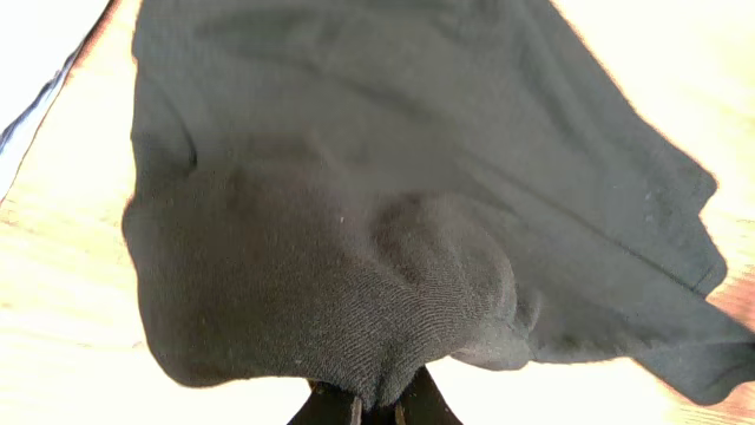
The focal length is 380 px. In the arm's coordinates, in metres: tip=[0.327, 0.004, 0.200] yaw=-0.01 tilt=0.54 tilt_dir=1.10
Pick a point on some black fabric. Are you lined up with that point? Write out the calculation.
Black fabric: pixel (349, 151)
Spot straight below the gripper: (308, 262)
Offset right in the image ≈ 0.029 m
Offset up in the image ≈ 0.085 m
Image right, in the arm's axes = (cos(yaw), sin(yaw)) = (cos(-0.01), sin(-0.01)) = (1.000, -0.010)
Image up, in the arm's axes = (-sin(yaw), cos(yaw)) = (0.010, 1.000)
Move = offset right × image right + offset up × image up = 0.029 × (1.000, -0.010) + 0.085 × (0.010, 1.000) = (0.030, 0.085) m
Target = tip + move = (0.327, 0.004) + (0.030, 0.085) = (0.357, 0.089) m
Distance to move = √(0.030² + 0.085²) = 0.090 m
Lined up (within 0.02 m)? 0.090 ≥ 0.02, so no
